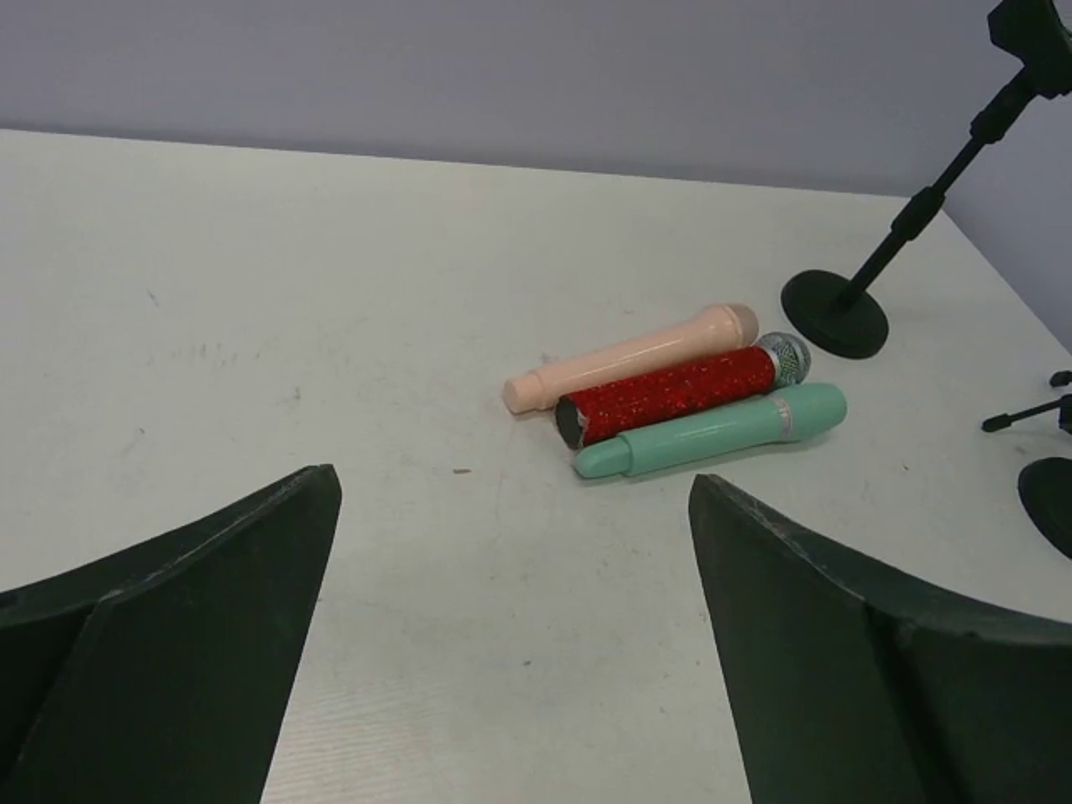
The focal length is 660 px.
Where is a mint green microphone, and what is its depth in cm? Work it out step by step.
Position in the image: (794, 414)
Edges: (706, 412), (715, 457)
Apparent size = sqrt((715 - 706)^2 + (457 - 412)^2) = 46 px
Real size ≈ 3.3 cm
Depth = focal length * real size / apparent size = 660 * 3.3 / 46 = 47.3 cm
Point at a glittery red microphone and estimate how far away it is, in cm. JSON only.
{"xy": [590, 417], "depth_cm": 45.5}
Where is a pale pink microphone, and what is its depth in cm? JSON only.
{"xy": [727, 327], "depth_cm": 53.7}
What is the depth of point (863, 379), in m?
0.609
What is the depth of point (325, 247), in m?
0.541
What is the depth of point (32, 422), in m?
0.394
